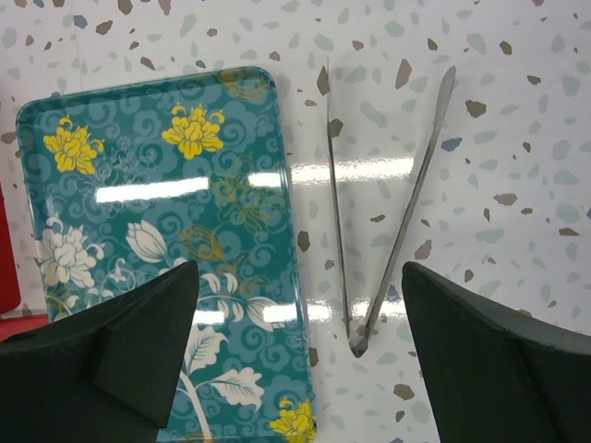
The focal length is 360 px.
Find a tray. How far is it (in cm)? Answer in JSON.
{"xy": [154, 175], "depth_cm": 36.3}
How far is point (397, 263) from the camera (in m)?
0.353
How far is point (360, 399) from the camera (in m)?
0.370
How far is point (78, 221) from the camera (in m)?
0.375
